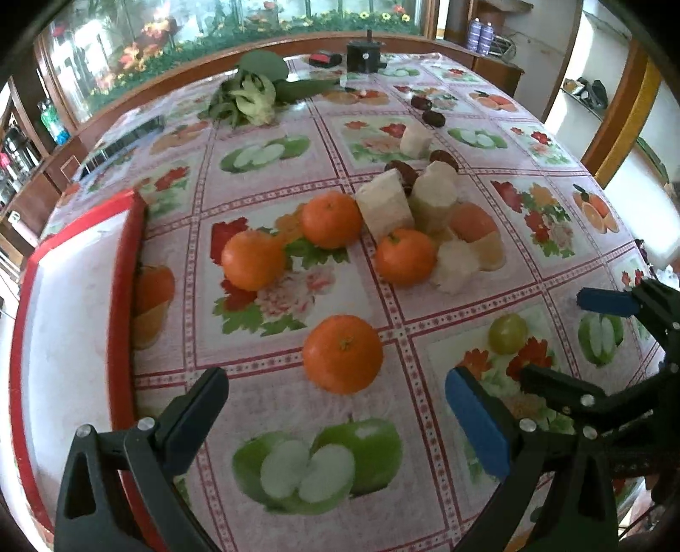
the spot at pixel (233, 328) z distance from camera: 14.0 cm
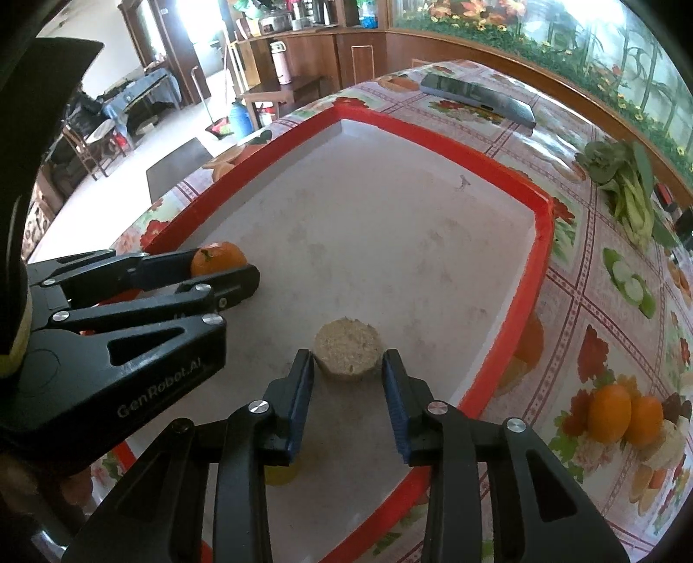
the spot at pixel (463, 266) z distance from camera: 14.8 cm
